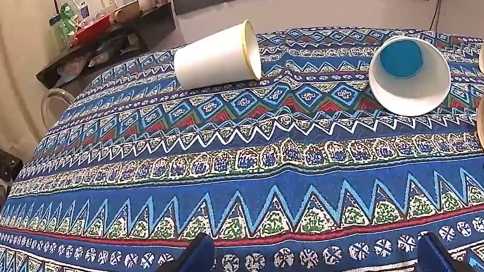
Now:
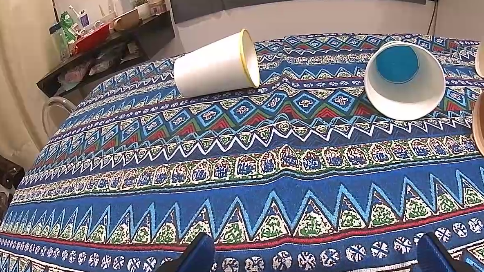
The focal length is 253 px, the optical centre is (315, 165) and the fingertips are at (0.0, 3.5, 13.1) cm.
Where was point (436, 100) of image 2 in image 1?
[441, 96]
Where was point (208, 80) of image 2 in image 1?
[209, 72]
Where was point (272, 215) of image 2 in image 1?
[274, 211]
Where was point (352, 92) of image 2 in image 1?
[355, 85]
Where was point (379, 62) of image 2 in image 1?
[383, 56]
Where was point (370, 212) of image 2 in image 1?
[373, 209]
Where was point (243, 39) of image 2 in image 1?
[246, 31]
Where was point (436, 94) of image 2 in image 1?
[441, 91]
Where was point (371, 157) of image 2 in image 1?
[375, 152]
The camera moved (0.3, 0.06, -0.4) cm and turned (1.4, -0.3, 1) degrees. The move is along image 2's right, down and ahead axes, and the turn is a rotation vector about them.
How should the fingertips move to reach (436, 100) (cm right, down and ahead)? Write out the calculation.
In image 1: (441, 96)
Lens distortion: too large to triangulate
Depth by eye ≈ 21.4 cm
Right of the camera ≈ 11.6 cm
Down from the camera ≈ -6.2 cm
From the fingertips = (right, down, depth) - fingertips = (11.6, -6.2, 21.4) - (0.0, 3.5, 13.1) = (11.6, -9.7, 8.3) cm
Between the fingers? no
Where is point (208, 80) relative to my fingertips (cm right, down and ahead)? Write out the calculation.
In image 1: (209, 72)
Lens distortion: too large to triangulate
Depth by eye ≈ 24.9 cm
Right of the camera ≈ -11.8 cm
Down from the camera ≈ -9.4 cm
From the fingertips = (right, down, depth) - fingertips = (-11.8, -9.4, 24.9) - (0.0, 3.5, 13.1) = (-11.8, -12.9, 11.8) cm
Between the fingers? no
